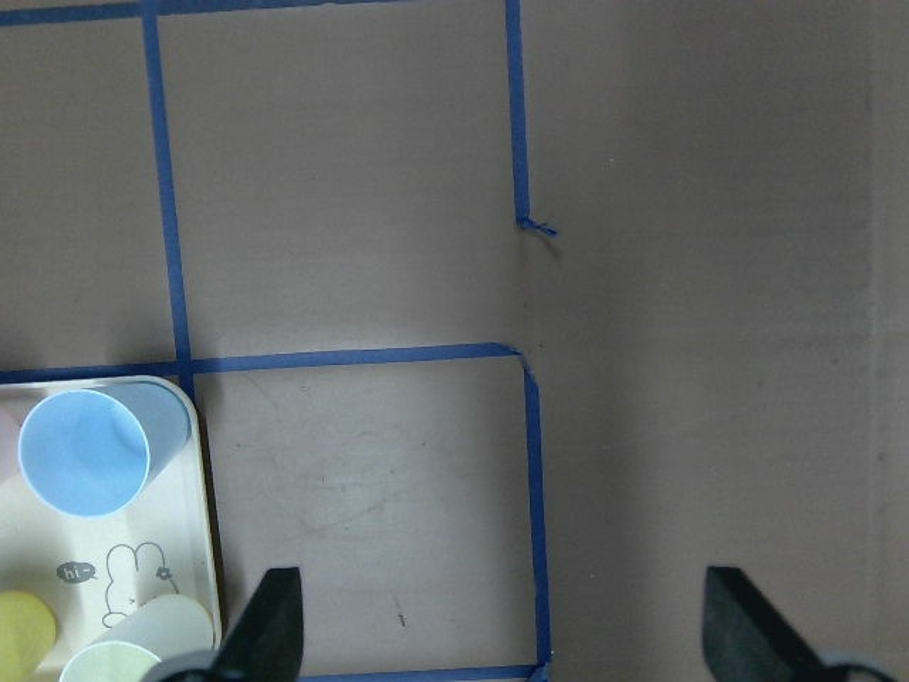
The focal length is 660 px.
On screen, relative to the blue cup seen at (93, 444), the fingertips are lower.
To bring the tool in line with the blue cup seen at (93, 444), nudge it left.
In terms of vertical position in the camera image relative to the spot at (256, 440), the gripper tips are further down.
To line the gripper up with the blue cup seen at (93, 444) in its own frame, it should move 25.6 centimetres to the left and 4.0 centimetres down.
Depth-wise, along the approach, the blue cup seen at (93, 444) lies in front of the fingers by 27.1 centimetres.
